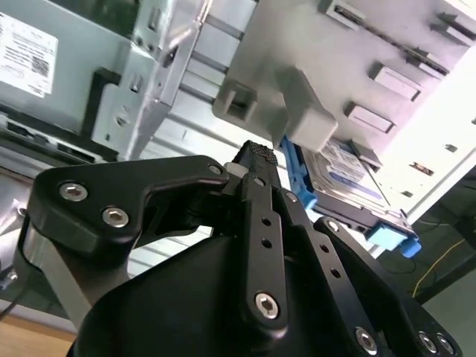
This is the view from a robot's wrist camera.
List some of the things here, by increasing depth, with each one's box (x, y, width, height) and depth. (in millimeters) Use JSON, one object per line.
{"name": "blue plastic drive bracket", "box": [367, 222, 55, 36], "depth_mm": 245}
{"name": "hard drive", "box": [281, 140, 140, 117], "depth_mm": 250}
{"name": "blue plastic drive bracket", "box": [280, 137, 38, 72], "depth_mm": 262}
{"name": "grey plastic panel", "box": [225, 0, 243, 154], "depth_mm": 317}

